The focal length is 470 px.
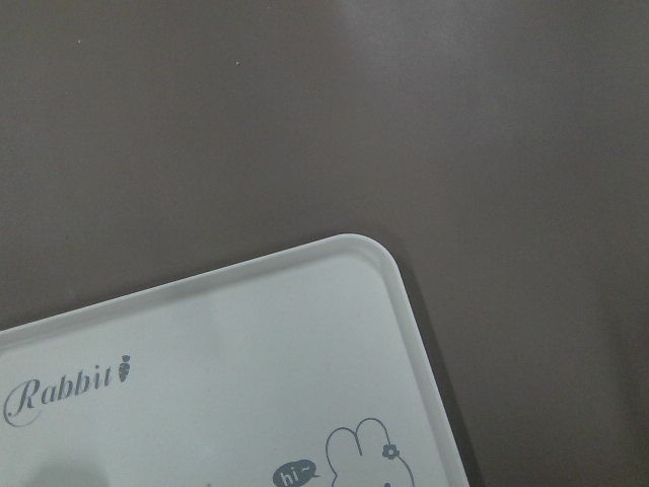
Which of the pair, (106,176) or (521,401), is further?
(106,176)

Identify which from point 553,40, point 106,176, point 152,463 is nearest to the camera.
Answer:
point 152,463

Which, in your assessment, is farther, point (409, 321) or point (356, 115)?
point (356, 115)

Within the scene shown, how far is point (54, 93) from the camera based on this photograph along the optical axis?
1.167ft

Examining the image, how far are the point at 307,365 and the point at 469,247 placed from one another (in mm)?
140

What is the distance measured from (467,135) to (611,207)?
0.116 meters

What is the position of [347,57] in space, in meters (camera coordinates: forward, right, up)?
(0.365, 0.017, 0.146)

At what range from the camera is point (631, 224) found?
1.115 feet

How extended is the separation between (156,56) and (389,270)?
9.51 inches

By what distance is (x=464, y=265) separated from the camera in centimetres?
33.3

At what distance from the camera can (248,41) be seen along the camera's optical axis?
14.42 inches

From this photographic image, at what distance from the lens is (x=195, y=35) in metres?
0.367

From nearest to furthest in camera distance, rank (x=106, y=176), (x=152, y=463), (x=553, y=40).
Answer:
(x=152, y=463) < (x=106, y=176) < (x=553, y=40)

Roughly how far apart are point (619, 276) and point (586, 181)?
0.072m

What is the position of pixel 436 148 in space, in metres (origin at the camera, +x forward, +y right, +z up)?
(0.350, 0.083, 0.072)

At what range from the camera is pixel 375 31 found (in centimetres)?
36.9

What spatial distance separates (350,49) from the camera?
366mm

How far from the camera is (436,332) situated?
324 mm

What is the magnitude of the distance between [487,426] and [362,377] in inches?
3.47

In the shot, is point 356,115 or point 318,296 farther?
point 356,115

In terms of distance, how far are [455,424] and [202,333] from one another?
18.0cm

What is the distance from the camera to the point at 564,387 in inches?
12.49

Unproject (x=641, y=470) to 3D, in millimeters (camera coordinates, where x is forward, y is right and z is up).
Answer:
(307, 208, -147)
